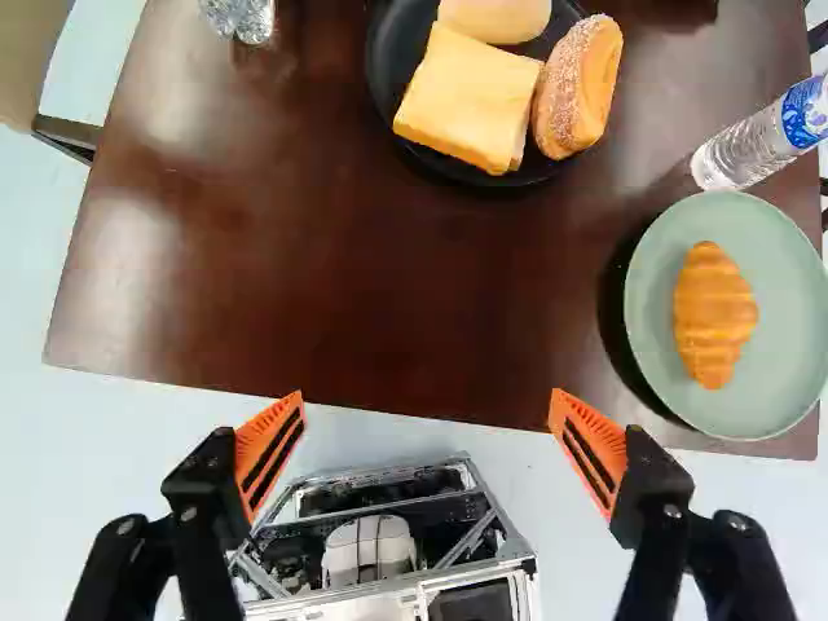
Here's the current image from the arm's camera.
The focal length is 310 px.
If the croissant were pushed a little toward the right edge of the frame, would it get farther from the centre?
yes
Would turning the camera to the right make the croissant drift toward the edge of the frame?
no
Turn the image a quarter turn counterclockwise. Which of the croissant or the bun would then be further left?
the bun
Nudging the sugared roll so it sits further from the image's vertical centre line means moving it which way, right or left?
right
